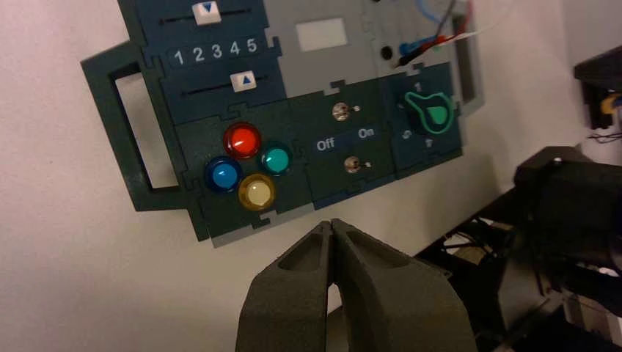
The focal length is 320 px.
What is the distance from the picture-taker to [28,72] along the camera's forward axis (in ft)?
0.865

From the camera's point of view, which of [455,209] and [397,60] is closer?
[397,60]

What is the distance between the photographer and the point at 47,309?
30.4 centimetres

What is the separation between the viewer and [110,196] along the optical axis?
30.9 cm

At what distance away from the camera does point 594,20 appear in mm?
550

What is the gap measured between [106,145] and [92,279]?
0.136 meters

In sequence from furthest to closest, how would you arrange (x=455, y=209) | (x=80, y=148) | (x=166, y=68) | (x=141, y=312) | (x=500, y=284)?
(x=455, y=209) > (x=500, y=284) > (x=141, y=312) > (x=80, y=148) > (x=166, y=68)

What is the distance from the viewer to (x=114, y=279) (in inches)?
12.73

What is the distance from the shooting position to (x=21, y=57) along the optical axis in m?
0.260

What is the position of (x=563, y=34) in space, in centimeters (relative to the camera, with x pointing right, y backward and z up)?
(44.7, -55.6, 25.6)

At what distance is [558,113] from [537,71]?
9.6 centimetres

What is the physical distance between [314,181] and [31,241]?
0.267 meters

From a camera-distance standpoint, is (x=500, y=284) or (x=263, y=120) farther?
(x=500, y=284)

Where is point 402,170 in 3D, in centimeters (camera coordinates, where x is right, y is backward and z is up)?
(9.9, -34.5, 0.9)

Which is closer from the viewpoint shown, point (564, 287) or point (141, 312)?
point (141, 312)

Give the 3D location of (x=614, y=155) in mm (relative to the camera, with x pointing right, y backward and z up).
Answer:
(634, -658, 49)

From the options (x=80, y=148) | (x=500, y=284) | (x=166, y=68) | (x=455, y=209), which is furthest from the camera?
(x=455, y=209)

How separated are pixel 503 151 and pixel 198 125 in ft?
1.618

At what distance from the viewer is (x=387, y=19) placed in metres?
0.319

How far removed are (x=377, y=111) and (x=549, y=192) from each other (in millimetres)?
249

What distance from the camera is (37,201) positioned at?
285mm

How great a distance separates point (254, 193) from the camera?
27.7cm

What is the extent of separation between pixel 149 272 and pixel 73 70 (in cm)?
20.7
